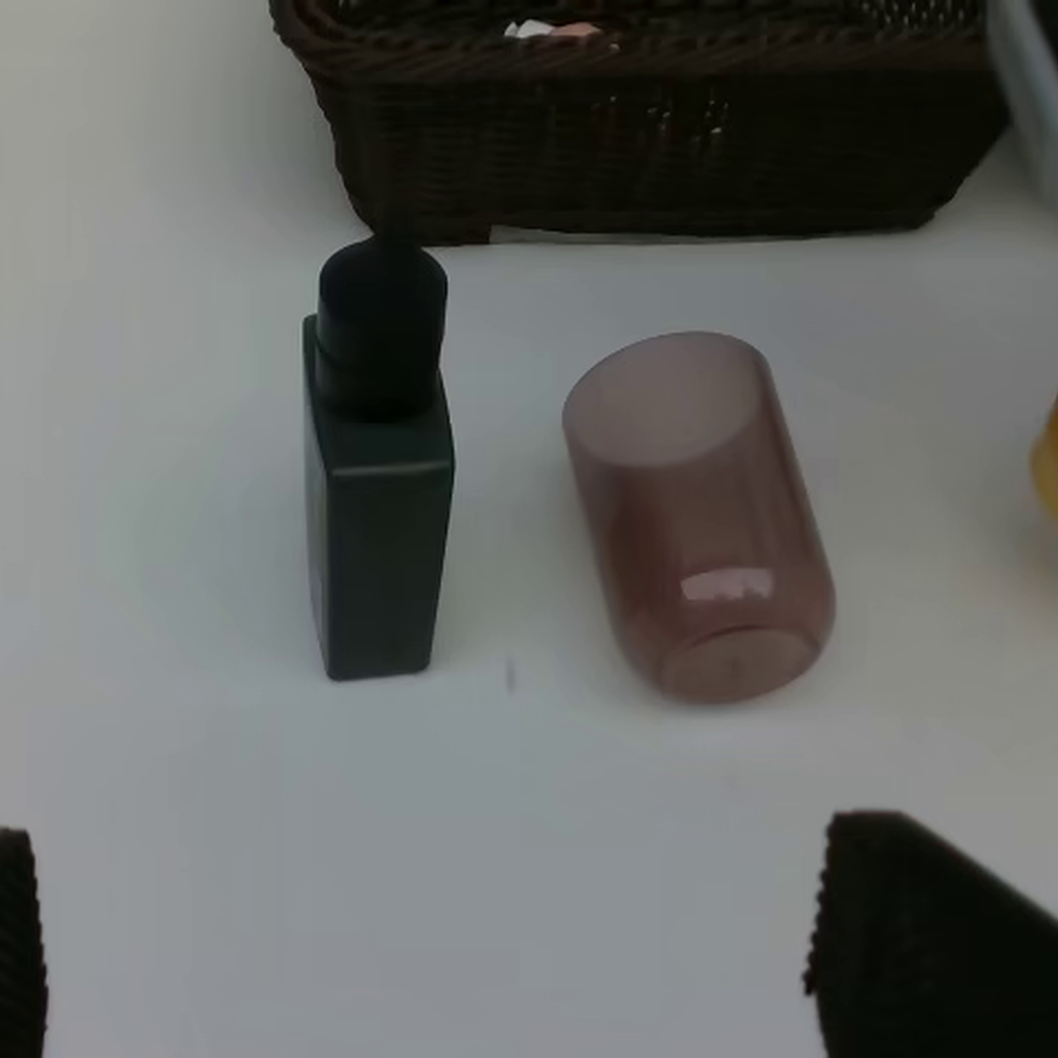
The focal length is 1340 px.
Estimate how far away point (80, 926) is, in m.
0.36
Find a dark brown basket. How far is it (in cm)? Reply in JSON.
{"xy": [710, 115], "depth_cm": 47.6}
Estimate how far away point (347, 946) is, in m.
0.36
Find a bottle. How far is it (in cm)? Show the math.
Position in the image: (375, 406)
Endpoints: (308, 460), (453, 457)
Size in the image = sqrt((453 - 308)^2 + (460 - 457)^2) = 145 px
True size: about 3.6 cm
Depth = focal length * true size / size in the image = 1340 * 3.6 / 145 = 33.3 cm
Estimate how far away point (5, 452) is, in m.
0.47
